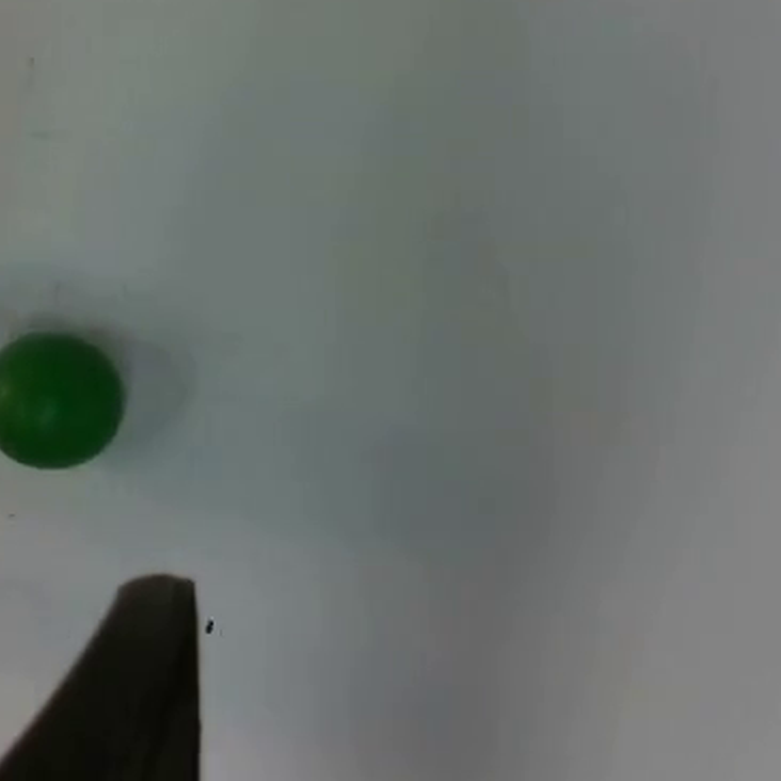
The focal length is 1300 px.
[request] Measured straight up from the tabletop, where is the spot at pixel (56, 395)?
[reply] 3.9cm
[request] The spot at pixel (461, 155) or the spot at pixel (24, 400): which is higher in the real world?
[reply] the spot at pixel (24, 400)
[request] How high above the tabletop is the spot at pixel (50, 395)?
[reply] 3.9cm
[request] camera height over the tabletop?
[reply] 42.5cm
